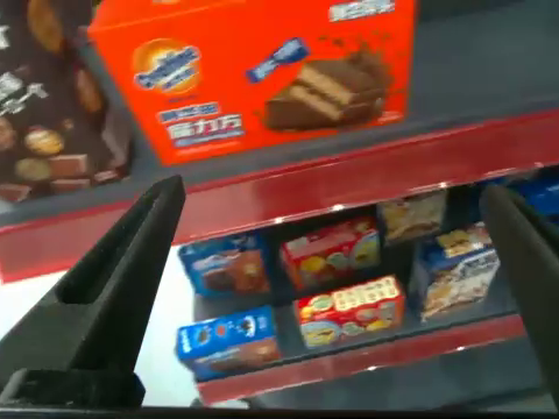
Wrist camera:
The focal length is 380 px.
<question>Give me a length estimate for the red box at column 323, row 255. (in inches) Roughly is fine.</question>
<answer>Probably 6 in.</answer>
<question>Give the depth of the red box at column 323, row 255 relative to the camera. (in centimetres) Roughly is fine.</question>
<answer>Approximately 60 cm.</answer>
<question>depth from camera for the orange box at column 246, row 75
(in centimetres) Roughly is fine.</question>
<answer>The orange box at column 246, row 75 sits about 22 cm away.</answer>
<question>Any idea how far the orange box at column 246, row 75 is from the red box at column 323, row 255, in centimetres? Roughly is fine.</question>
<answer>approx 41 cm</answer>
